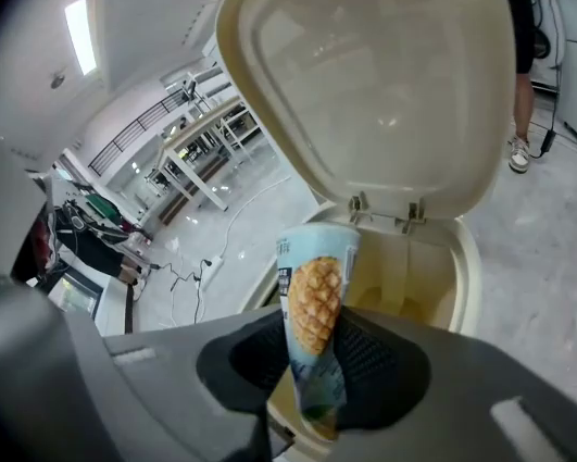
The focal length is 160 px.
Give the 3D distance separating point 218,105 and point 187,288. The distance is about 1.500 metres.
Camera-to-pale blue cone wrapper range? Roughly 0.080 metres from the viewpoint.
